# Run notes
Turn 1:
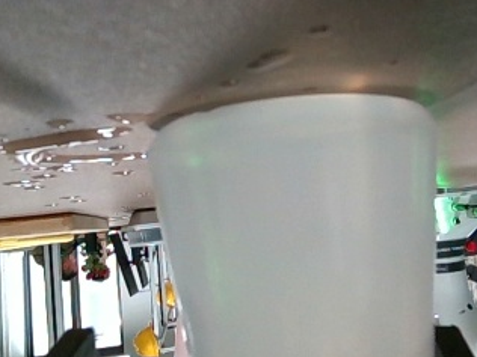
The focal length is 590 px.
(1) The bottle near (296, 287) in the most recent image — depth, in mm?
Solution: 113mm
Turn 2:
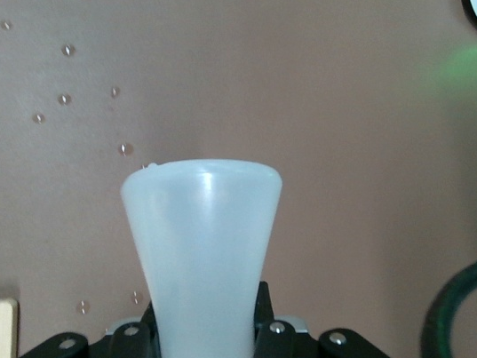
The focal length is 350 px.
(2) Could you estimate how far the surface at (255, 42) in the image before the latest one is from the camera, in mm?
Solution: 81mm
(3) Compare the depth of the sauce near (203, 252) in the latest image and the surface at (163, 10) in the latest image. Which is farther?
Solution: the surface at (163, 10) in the latest image
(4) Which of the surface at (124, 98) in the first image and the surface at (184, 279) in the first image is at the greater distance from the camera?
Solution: the surface at (184, 279) in the first image
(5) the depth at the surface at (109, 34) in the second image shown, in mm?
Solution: 316mm
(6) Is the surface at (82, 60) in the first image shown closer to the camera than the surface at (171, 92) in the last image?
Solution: yes
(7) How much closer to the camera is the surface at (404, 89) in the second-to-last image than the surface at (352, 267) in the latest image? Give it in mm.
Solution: 260mm
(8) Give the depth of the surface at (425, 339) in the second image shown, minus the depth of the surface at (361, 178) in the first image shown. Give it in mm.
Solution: 284mm
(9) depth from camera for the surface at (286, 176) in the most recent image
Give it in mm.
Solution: 362mm
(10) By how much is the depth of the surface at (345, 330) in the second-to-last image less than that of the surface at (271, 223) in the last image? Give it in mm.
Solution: 21mm
